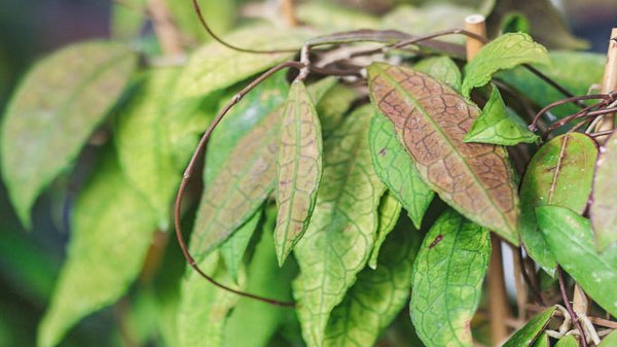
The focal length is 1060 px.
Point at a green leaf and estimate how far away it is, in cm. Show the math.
Position in the image: (297, 170)
Opposite edges: (281, 263), (303, 85)
Size in pixels = √((303 − 281)² + (263 − 85)²) = 179 px
Physical size ≈ 8.5 cm
Depth = focal length × physical size ÷ size in pixels = 1060 × 8.5 ÷ 179 = 50.3 cm
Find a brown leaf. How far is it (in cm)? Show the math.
Position in the image: (446, 147)
Opposite edges: (378, 63), (516, 242)
Size in pixels = √((516 − 378)² + (242 − 63)²) = 226 px
Physical size ≈ 10.4 cm
Depth = focal length × physical size ÷ size in pixels = 1060 × 10.4 ÷ 226 = 48.8 cm
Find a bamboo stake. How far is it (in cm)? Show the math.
Position in the image: (476, 29)
Opposite edges: (470, 60), (477, 14)
Size in pixels = √((477 − 470)² + (60 − 14)²) = 47 px
Physical size ≈ 2.4 cm
Depth = focal length × physical size ÷ size in pixels = 1060 × 2.4 ÷ 47 = 54.1 cm
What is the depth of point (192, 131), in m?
0.637
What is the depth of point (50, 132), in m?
0.690
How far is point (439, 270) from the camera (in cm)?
51.1
